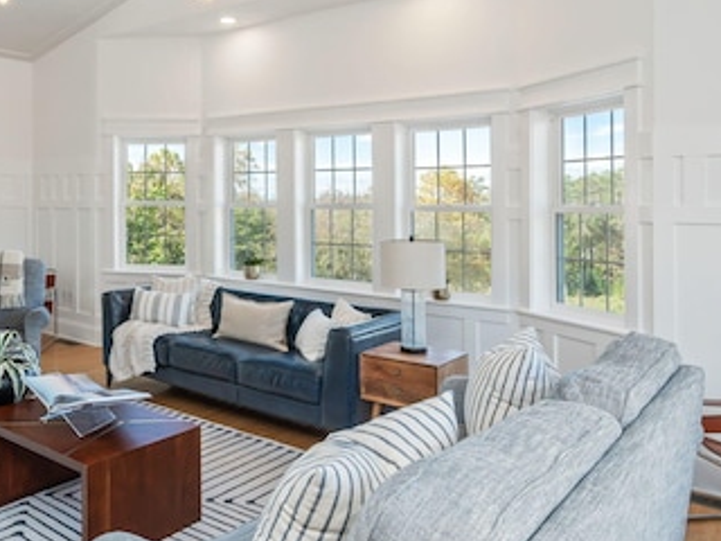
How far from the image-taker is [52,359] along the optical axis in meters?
5.64

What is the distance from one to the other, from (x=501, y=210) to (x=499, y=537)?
3610mm

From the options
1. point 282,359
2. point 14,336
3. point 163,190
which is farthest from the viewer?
point 163,190

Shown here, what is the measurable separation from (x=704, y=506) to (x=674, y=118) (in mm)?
1844

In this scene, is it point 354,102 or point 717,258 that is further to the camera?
point 354,102

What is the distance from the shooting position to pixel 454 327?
15.6 feet

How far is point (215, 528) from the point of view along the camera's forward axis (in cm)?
286

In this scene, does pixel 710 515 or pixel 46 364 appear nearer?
pixel 710 515

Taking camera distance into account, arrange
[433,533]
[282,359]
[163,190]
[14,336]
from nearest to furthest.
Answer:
[433,533], [14,336], [282,359], [163,190]

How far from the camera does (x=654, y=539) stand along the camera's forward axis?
1935 mm

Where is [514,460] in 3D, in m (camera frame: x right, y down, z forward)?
(0.28, 0.36, 1.40)

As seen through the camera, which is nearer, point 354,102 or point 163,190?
point 354,102

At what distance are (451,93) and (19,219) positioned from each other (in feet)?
15.0

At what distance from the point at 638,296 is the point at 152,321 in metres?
3.10

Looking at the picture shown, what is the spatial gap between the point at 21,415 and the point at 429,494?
2.38m

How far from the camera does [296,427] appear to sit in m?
4.29

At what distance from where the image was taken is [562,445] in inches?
60.4

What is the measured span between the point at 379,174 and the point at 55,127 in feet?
11.6

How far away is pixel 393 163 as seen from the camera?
4959 millimetres

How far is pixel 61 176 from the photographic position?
6.28 meters

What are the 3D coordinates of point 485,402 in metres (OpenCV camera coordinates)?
(0.39, 0.43, 2.39)

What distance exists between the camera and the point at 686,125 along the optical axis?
3581 millimetres

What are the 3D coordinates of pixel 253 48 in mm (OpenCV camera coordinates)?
(-904, -1861, 5490)
